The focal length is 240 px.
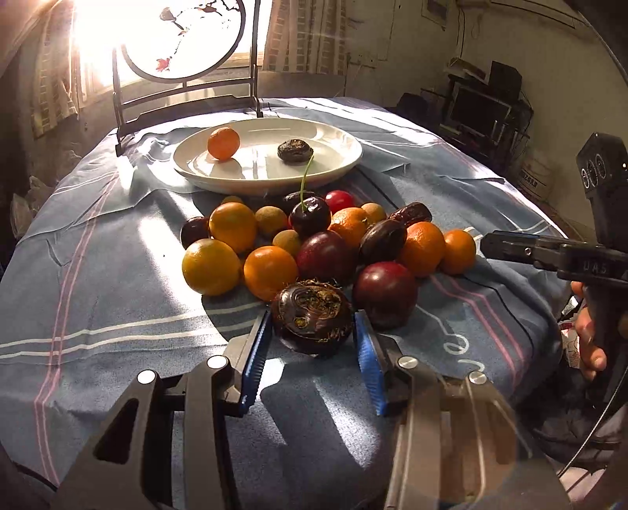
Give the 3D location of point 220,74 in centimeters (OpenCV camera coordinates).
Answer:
(-46.0, -92.3, 89.1)

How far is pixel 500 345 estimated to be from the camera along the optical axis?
125mm

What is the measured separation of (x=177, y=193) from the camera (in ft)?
0.78

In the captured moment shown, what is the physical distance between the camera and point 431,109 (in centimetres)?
111.7

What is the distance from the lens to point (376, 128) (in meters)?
0.52

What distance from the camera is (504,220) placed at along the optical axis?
0.867 ft

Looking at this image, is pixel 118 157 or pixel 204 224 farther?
pixel 118 157

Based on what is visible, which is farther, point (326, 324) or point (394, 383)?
point (326, 324)

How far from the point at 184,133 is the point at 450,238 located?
53.7 cm

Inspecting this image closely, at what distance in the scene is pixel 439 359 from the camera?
4.74 inches

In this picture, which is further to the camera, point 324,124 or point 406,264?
point 324,124

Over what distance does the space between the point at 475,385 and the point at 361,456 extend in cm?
6.0

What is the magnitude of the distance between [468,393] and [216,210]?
0.19 metres

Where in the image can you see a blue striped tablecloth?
(98,243)

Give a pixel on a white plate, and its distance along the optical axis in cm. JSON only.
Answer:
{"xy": [334, 157], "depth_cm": 32.1}

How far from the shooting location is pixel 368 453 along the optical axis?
8.0 centimetres

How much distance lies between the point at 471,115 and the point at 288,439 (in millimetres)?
1811

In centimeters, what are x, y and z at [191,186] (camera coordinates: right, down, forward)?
(-14.4, -8.6, 25.6)

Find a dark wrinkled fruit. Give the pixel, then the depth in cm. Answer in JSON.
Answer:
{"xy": [312, 317], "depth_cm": 11.3}

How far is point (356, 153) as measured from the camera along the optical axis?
0.28 m
